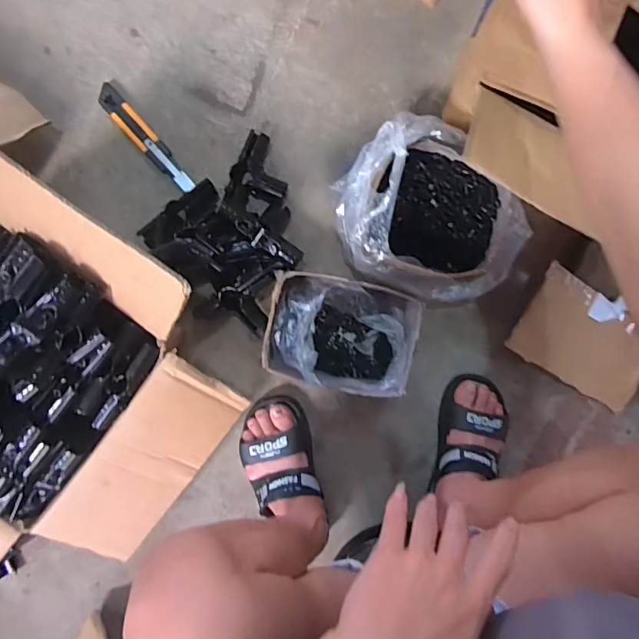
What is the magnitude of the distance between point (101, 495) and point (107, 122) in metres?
0.522

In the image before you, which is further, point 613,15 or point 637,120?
point 613,15

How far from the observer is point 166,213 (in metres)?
0.670

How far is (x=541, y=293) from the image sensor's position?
26.97 inches

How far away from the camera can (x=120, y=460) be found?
0.622m

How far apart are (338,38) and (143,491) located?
2.323ft

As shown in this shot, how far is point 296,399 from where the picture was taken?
74.4 cm

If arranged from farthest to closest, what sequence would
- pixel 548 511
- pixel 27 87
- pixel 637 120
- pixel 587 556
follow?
pixel 27 87 > pixel 548 511 > pixel 587 556 > pixel 637 120

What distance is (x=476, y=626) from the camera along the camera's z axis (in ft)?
0.968

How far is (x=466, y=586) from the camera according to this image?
0.994ft

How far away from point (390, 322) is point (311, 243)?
167 mm

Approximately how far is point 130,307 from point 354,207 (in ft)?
1.036

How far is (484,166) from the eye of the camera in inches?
21.04

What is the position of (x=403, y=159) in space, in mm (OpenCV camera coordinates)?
(105, -200, 590)

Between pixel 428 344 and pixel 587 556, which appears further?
pixel 428 344

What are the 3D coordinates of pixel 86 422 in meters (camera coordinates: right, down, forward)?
(-0.296, 0.130, 0.598)

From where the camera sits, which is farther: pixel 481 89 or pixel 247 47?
pixel 247 47

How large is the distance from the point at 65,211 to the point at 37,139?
0.284 m

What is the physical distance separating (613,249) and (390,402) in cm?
46.9

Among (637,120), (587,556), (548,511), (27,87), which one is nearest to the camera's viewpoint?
(637,120)

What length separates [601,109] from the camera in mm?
348

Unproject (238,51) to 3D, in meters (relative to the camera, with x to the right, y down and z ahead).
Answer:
(-0.116, -0.385, 0.678)

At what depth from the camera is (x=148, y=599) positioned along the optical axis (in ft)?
1.156
